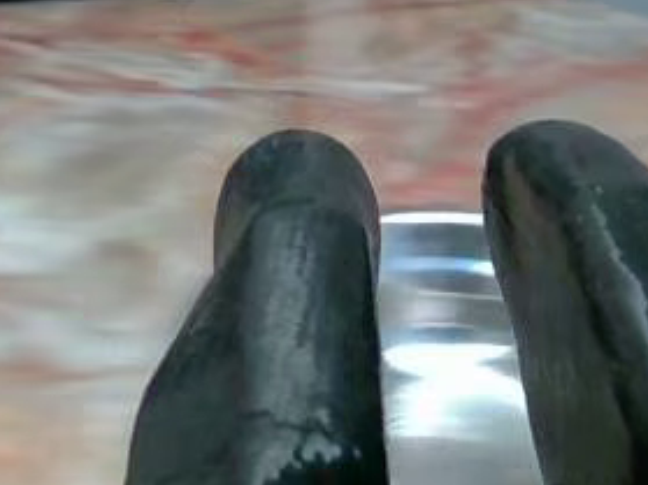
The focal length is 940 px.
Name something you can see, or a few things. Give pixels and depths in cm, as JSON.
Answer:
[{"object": "bowl", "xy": [447, 418], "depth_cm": 27.7}]

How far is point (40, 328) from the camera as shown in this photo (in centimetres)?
34.0

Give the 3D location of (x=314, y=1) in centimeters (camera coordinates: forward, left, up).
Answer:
(88.3, 1.1, 23.3)

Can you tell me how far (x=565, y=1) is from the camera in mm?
875

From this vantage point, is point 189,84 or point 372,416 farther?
point 189,84

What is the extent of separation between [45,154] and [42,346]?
19.5 cm

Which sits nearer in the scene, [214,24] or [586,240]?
[586,240]

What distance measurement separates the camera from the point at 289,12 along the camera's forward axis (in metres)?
0.836

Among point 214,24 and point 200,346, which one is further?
point 214,24

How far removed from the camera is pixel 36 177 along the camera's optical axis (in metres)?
0.468

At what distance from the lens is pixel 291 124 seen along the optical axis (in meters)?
0.543

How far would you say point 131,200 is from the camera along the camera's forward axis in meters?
0.444

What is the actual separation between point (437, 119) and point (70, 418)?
0.322 metres

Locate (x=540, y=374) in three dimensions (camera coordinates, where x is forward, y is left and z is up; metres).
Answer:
(0.086, -0.019, -0.012)

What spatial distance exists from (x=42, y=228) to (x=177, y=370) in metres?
0.366

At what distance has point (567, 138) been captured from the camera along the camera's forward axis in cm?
9.3

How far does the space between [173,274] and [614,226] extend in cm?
31.2

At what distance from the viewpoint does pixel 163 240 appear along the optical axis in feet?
1.325
